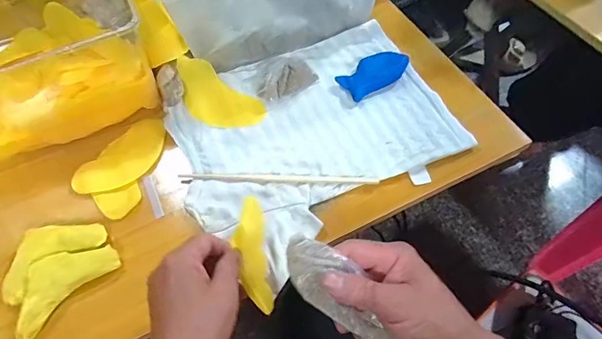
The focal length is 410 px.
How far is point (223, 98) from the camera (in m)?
0.517
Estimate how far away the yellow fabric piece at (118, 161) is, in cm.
48.7
